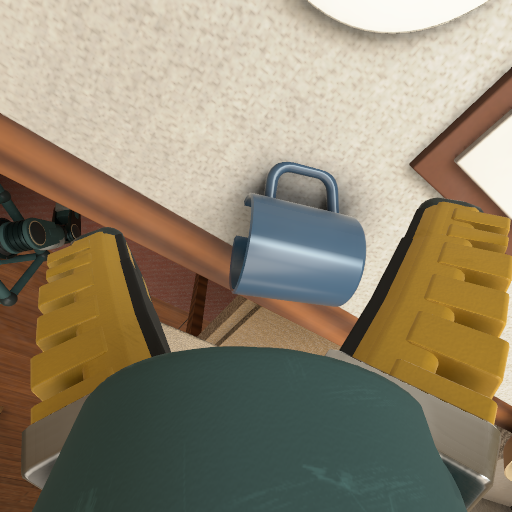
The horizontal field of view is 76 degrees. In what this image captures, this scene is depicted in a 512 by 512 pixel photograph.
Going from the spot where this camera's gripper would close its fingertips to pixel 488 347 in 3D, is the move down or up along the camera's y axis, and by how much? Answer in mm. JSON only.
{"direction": "down", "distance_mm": 17}

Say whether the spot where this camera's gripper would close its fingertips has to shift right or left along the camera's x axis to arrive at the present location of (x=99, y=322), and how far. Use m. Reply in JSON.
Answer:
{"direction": "left", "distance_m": 0.041}

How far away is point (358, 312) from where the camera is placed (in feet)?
1.328

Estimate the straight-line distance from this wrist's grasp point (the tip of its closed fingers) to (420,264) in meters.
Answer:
0.053

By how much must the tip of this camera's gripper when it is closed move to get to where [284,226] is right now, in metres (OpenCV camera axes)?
(0.019, -0.023, 0.135)

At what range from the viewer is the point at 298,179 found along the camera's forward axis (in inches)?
11.53

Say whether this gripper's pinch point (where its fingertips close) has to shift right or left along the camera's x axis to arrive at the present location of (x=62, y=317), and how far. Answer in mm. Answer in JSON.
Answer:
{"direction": "left", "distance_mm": 52}

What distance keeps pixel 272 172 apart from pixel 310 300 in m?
0.115

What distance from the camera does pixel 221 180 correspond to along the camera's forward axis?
29.1 cm

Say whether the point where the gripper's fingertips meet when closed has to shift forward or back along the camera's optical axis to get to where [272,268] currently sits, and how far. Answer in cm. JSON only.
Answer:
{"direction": "forward", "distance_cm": 13.4}

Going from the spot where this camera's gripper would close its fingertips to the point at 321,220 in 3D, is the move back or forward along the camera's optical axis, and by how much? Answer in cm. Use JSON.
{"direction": "forward", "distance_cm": 15.0}

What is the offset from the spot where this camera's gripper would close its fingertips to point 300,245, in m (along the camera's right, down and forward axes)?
(0.031, -0.008, 0.135)

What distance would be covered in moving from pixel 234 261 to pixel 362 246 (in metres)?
0.124

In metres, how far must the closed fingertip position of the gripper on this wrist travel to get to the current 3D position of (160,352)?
0.057

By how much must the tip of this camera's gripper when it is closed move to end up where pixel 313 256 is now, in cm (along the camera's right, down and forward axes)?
(4.2, 0.1, 13.8)

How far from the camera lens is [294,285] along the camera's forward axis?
263 millimetres

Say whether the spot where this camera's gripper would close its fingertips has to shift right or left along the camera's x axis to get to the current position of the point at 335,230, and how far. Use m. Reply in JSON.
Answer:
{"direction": "right", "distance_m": 0.061}

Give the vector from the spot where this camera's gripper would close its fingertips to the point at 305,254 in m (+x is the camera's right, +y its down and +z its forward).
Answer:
(0.035, -0.001, 0.136)

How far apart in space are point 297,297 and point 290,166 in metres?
0.113

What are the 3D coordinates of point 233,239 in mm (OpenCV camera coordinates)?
(-23, -17, 331)
